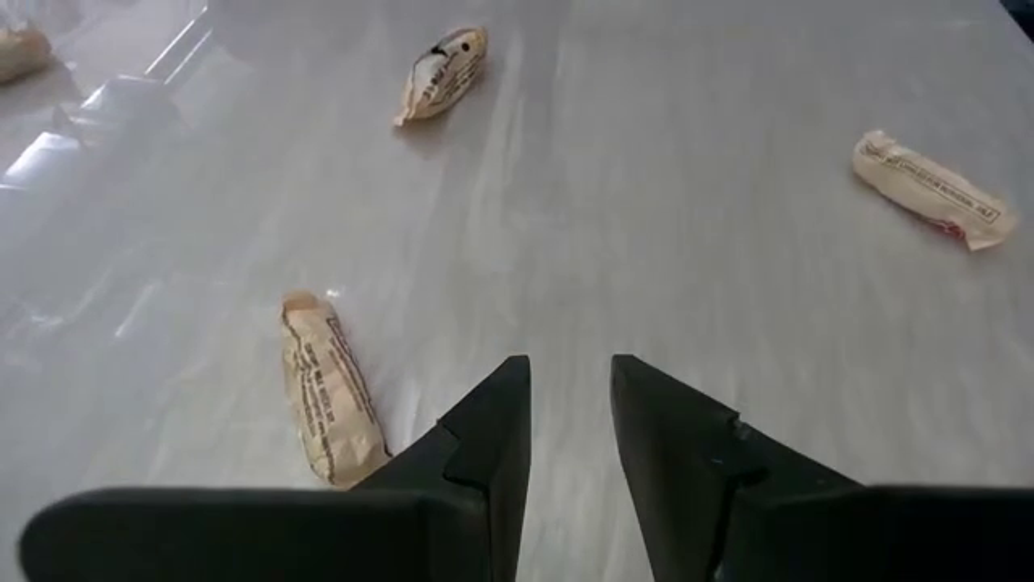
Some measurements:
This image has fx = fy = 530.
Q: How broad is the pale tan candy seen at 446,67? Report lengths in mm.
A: 28 millimeters
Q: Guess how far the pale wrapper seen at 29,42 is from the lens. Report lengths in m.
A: 0.272 meters
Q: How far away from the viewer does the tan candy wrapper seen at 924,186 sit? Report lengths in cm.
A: 24.5 centimeters
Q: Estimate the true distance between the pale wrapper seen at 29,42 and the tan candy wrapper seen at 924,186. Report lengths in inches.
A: 17.9 inches
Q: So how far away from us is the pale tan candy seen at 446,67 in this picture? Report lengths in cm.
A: 27.5 centimeters
